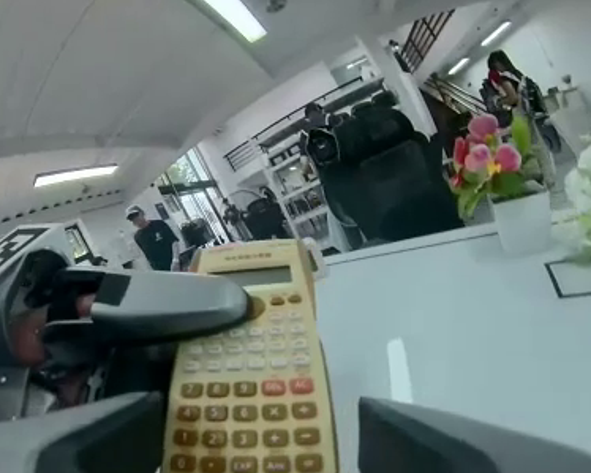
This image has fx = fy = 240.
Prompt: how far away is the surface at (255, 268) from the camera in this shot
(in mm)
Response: 141 mm

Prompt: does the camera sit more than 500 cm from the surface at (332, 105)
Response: no

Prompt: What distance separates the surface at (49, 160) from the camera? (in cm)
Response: 192.6 cm

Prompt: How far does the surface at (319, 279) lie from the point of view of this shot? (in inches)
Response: 17.7 in

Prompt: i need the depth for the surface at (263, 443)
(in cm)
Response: 7.8 cm

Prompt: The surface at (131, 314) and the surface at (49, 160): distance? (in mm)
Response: 3421 mm

